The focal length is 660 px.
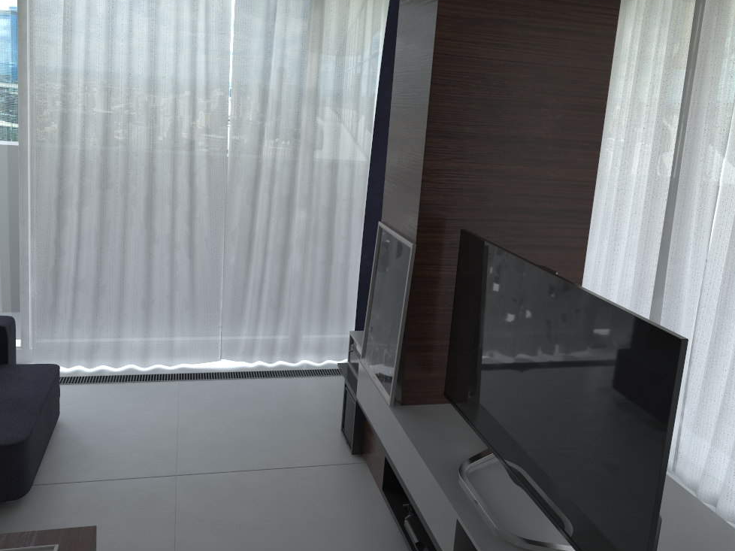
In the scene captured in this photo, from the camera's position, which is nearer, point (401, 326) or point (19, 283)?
point (401, 326)

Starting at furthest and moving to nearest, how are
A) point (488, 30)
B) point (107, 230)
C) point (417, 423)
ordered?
point (107, 230) → point (417, 423) → point (488, 30)

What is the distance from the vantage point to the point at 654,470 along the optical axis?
158 centimetres

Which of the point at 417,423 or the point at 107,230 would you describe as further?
the point at 107,230

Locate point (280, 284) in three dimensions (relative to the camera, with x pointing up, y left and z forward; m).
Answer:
(-0.06, 0.56, 4.32)

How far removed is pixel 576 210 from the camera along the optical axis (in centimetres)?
285

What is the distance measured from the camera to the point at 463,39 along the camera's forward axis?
2.52 metres

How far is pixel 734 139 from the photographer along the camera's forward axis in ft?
9.83

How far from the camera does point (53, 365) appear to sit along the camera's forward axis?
3.47m

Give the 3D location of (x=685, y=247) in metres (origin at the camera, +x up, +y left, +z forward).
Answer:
(0.14, -1.59, 3.34)

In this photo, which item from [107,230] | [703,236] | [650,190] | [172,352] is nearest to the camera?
[703,236]

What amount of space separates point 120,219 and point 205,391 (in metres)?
1.15

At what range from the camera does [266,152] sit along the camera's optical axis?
4.13m

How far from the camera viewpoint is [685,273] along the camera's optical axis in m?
3.36

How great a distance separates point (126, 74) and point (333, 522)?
2.68 meters

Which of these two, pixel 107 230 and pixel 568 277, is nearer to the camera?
pixel 568 277

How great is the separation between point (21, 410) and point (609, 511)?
2.48 meters

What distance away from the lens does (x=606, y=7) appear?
2.64 metres

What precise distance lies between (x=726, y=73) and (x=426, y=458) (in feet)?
7.31

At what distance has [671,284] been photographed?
338 cm

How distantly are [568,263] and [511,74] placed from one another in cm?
86

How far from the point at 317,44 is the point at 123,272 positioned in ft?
6.02

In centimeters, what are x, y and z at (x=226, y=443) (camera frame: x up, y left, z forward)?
(-85, 72, 345)
